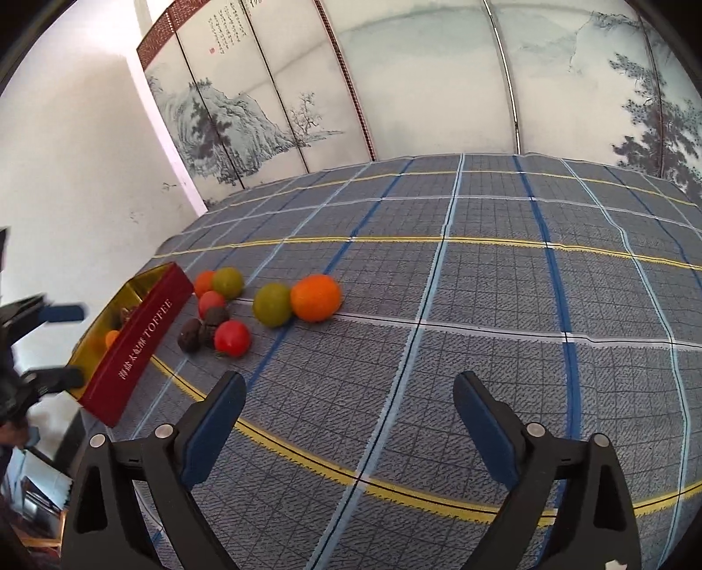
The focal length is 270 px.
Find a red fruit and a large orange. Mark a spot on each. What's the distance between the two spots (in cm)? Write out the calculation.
Red fruit: pixel (232, 339), depth ≈ 19.9 cm
Large orange: pixel (315, 295), depth ≈ 19.6 cm
Difference across the image ≈ 7.6 cm
Depth difference = 19.9 - 19.6 = 0.3 cm
Straight-line distance = √(difference across the image² + depth difference²) = √(7.6² + 0.3²) = 7.6 cm
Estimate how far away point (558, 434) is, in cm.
9.4
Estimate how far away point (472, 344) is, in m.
0.16
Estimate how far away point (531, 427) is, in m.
0.06
